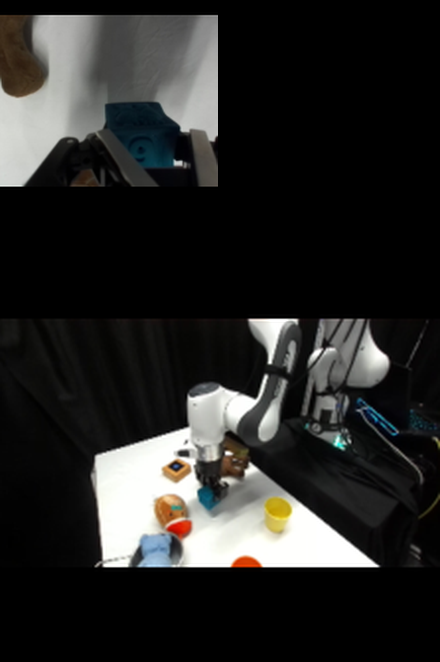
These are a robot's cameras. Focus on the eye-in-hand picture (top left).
From the camera's point of view, is the blue cube located at (x=140, y=134) more than 2 inches away? Yes or no? yes
does the camera sit more than 6 inches from pixel (x=166, y=75)
Yes or no? yes
what is distance of pixel (x=101, y=120) to the camera about 8.8 inches
the camera and pixel (x=92, y=30) more than 16 inches apart? Yes or no? no
What distance is pixel (x=83, y=113) from the camera at? about 8.6 inches
Which object has the greater depth, pixel (x=169, y=138) or pixel (x=100, y=90)? pixel (x=100, y=90)
If you measured straight from the blue cube located at (x=140, y=134) to pixel (x=185, y=117) with a ruler, what would you get? about 5.3 inches
Distance of pixel (x=185, y=117) from the lens? about 9.0 inches
